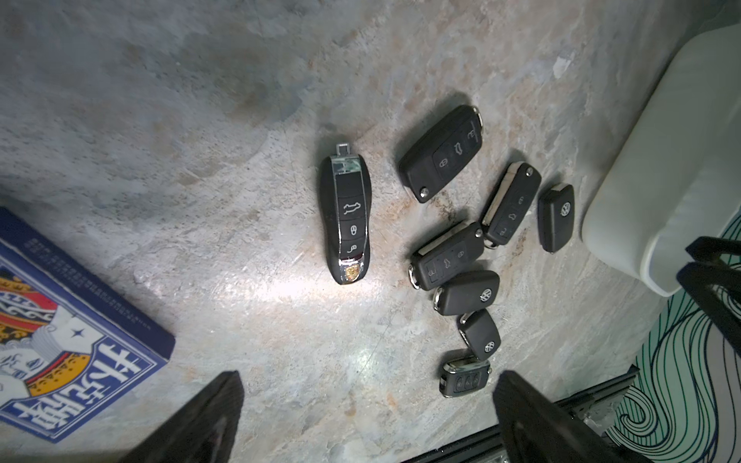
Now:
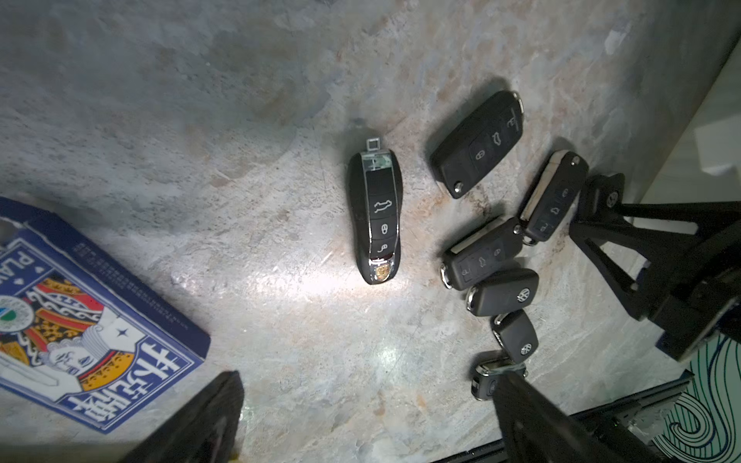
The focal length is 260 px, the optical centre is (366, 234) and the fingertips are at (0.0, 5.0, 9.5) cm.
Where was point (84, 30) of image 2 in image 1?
[46, 21]
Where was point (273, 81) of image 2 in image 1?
[244, 84]
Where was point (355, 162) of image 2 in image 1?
[325, 165]
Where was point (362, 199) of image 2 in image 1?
[332, 200]
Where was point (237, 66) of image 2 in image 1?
[208, 68]
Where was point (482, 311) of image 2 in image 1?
[448, 311]
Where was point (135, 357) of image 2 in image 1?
[91, 359]
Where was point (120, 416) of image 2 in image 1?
[72, 423]
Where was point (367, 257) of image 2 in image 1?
[337, 258]
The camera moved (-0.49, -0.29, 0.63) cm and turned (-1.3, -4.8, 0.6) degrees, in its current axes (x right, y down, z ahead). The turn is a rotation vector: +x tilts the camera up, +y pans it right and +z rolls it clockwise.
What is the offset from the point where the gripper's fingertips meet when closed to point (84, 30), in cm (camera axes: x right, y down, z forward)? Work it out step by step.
Match in image 1: (46, 21)
Lens distortion: small
Without the rotation = (46, 21) rotated by (1.3, 4.8, -0.6) degrees = (89, 34)
Parallax in x = 89 - 84 = 5 px, too small to triangulate
Depth by eye ≈ 9.5 cm
Right of the camera ≈ -10.4 cm
Down from the camera ≈ -7.1 cm
Offset = (right, down, depth) - fingertips = (-10.4, -7.1, 9.5) - (0.0, 5.0, 9.5) = (-10.4, -12.1, 0.0) cm
Would closing now pinch that exact spot? no
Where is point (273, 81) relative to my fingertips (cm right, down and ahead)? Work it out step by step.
Match in image 1: (244, 84)
Lens distortion: small
Without the rotation = (244, 84) rotated by (1.3, 4.8, -0.6) degrees = (267, 83)
Parallax in x = 267 - 273 = -6 px, too small to triangulate
Depth by eye ≈ 12.0 cm
Right of the camera ≈ -4.3 cm
Down from the camera ≈ -6.7 cm
Offset = (right, down, depth) - fingertips = (-4.3, -6.7, 12.0) - (0.0, 5.0, 9.5) = (-4.3, -11.7, 2.5) cm
Would closing now pinch that exact spot? no
